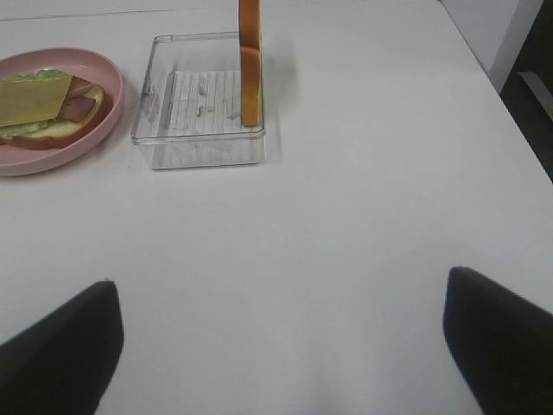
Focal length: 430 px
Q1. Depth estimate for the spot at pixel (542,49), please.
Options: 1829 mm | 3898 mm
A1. 1829 mm

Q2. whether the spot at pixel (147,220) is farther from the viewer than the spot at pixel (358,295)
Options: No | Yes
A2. Yes

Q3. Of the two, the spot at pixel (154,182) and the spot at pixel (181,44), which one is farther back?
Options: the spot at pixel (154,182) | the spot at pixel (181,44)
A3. the spot at pixel (181,44)

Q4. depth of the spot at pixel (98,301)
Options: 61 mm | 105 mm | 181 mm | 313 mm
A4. 105 mm

